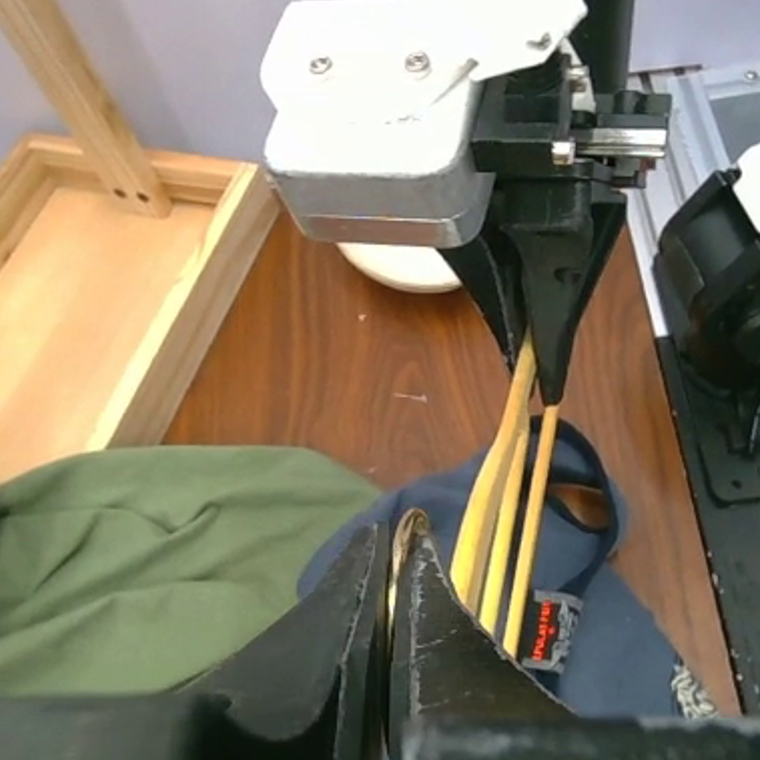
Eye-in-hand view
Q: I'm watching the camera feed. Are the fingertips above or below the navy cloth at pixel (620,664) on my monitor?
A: above
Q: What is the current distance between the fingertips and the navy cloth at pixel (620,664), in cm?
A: 28.9
